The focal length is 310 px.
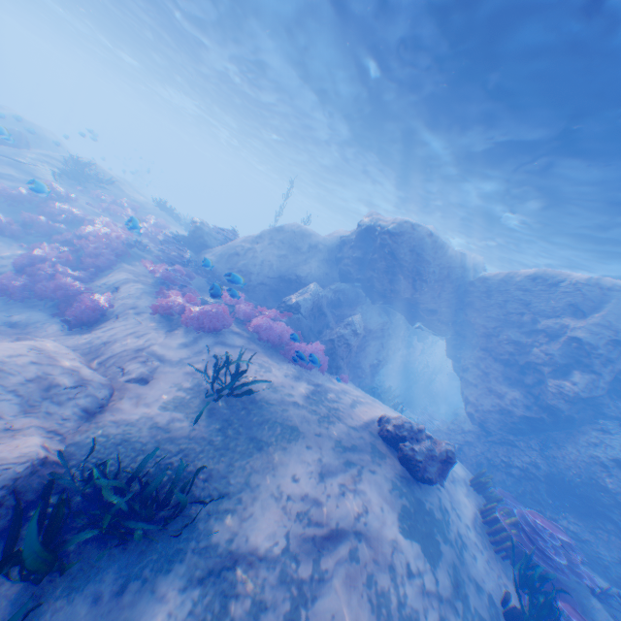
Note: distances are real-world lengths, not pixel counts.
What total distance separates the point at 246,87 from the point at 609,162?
2076cm

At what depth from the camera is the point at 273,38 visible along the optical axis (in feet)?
46.1

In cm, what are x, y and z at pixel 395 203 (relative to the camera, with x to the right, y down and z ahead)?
(738, -932, 2700)

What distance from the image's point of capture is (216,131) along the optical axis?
135ft

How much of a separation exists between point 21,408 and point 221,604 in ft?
14.8

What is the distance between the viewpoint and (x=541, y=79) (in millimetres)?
8688

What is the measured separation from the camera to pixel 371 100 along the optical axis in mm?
14352

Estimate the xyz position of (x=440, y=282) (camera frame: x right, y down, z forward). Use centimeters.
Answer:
(570, -122, 1366)

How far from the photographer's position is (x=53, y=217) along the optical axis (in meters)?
14.9

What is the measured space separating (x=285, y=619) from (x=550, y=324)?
12.4 m

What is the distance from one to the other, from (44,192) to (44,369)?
6.36 metres

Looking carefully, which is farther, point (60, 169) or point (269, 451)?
point (60, 169)

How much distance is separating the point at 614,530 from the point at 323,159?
89.8ft

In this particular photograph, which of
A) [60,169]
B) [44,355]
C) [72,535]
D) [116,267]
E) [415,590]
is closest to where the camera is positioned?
[72,535]

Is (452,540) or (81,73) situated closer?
(452,540)

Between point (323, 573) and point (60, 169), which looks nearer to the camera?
point (323, 573)

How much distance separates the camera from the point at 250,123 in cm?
2883

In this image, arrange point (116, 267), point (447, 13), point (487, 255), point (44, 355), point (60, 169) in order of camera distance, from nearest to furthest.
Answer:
1. point (44, 355)
2. point (447, 13)
3. point (116, 267)
4. point (60, 169)
5. point (487, 255)

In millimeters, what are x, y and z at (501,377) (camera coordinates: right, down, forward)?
(7820, 2766, 12734)

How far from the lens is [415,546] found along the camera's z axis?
5832mm

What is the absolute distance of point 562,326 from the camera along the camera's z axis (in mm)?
11305

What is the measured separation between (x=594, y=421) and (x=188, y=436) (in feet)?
43.1

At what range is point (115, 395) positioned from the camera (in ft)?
21.7
